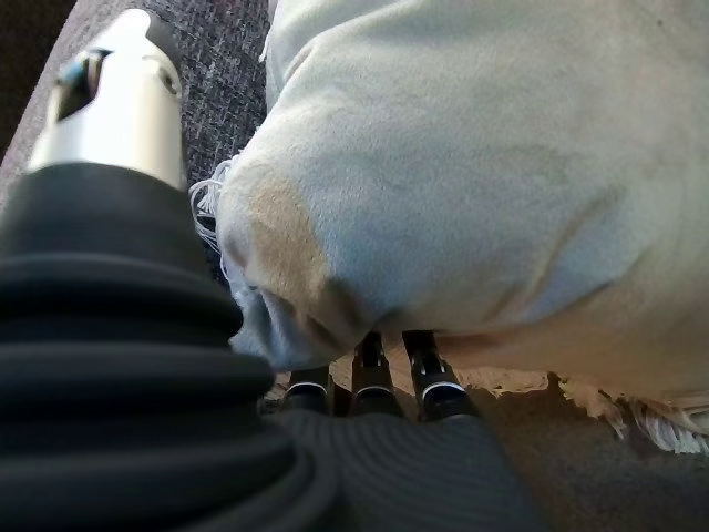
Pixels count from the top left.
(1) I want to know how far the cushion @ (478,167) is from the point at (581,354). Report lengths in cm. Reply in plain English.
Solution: They're about 9.5cm apart.
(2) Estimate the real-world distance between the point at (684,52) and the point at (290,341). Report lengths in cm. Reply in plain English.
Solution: I get 13.5cm.
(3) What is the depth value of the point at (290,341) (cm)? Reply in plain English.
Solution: Its depth is about 10.0cm.
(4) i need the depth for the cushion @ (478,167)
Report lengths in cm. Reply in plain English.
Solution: 8.9cm, roughly.
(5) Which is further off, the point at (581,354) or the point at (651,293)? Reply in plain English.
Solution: It would be the point at (581,354).
